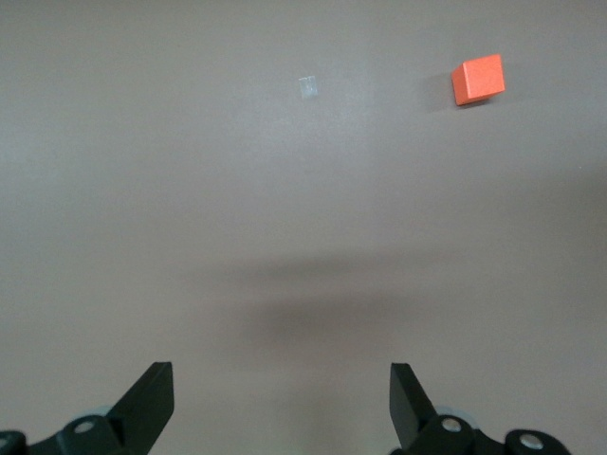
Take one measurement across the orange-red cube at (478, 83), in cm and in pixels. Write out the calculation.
Real size ≈ 5.3 cm
Edges: (473, 60), (482, 98)
Size in the image = √((482 − 473)² + (98 − 60)²) = 39 px
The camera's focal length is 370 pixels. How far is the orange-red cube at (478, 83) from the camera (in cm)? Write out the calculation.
Distance from the camera = focal length × real size / size in the image = 370 × 5.3 / 39 = 50.3 cm
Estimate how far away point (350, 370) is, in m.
0.611
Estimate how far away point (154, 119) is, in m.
0.565
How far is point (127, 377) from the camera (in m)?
0.634
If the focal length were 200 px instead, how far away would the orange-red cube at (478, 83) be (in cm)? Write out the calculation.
Distance from the camera = focal length × real size / size in the image = 200 × 5.3 / 39 = 27.2 cm
